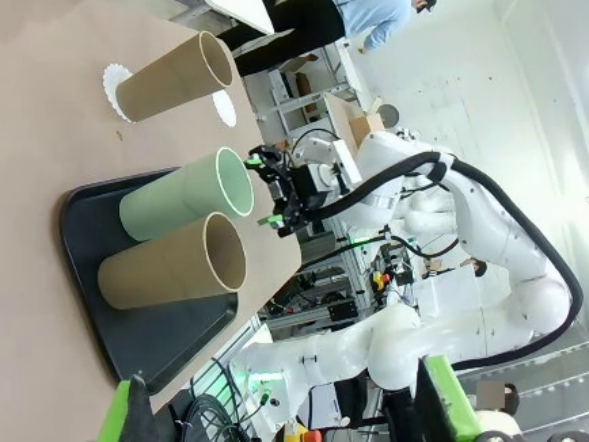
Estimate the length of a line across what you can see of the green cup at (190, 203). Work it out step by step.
Real span ≈ 17.1 cm
Opposite edges: (130, 233), (248, 175)
Span in pixels = √((248 − 130)² + (233 − 175)²) = 131 px
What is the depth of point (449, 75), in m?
5.068
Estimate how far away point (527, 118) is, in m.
4.866
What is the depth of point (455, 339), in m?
0.855
